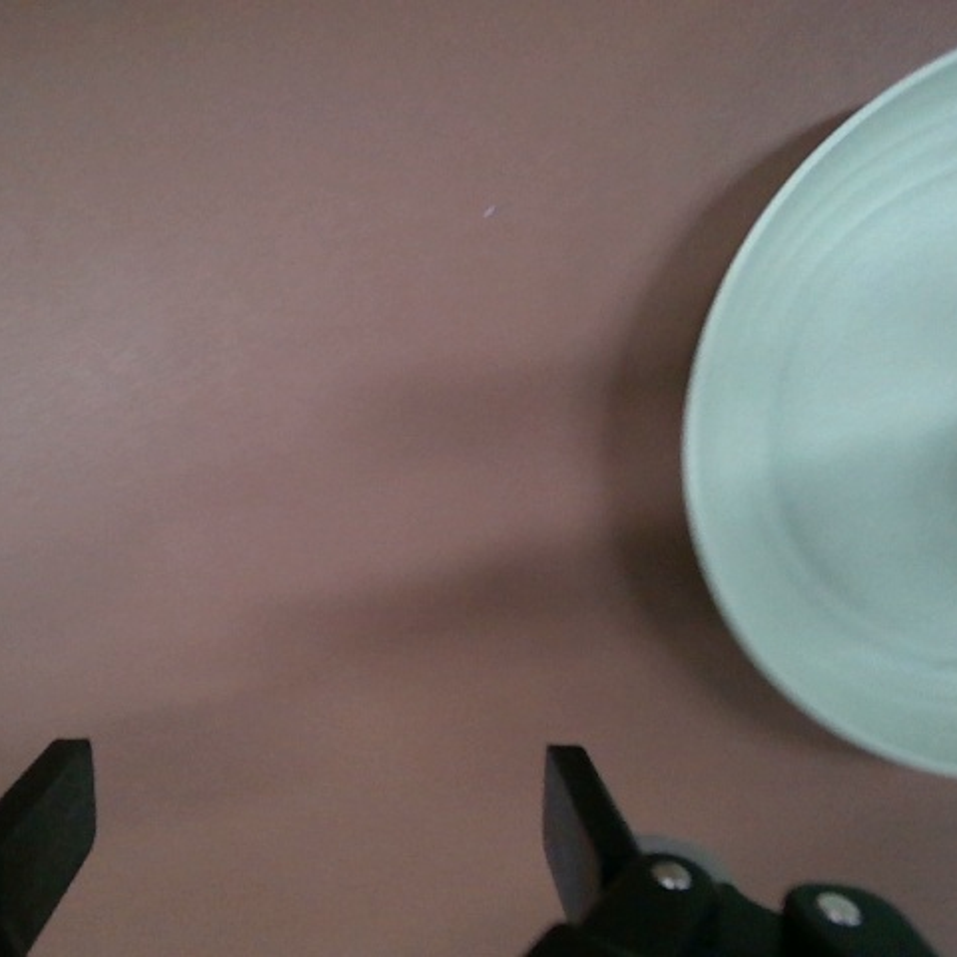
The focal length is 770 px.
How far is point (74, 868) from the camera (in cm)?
14.0
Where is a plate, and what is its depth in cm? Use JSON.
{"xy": [846, 407], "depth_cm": 24.8}
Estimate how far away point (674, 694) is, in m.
0.271
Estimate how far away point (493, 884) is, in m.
0.286
